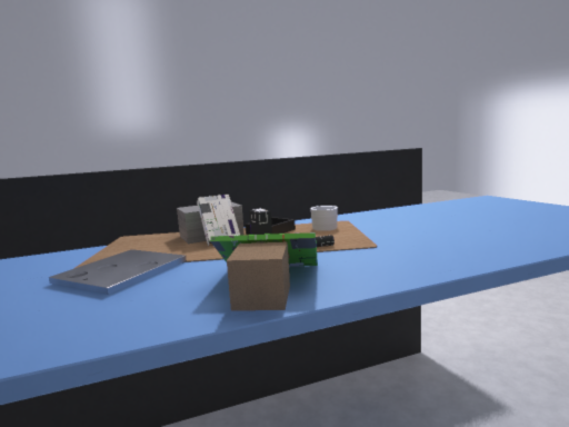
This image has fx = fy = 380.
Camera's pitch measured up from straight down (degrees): 80
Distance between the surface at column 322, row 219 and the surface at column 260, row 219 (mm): 165
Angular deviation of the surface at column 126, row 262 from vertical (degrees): 90
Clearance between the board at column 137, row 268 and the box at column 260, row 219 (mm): 159
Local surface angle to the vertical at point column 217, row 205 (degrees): 35
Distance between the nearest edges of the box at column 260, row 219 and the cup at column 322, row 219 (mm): 127
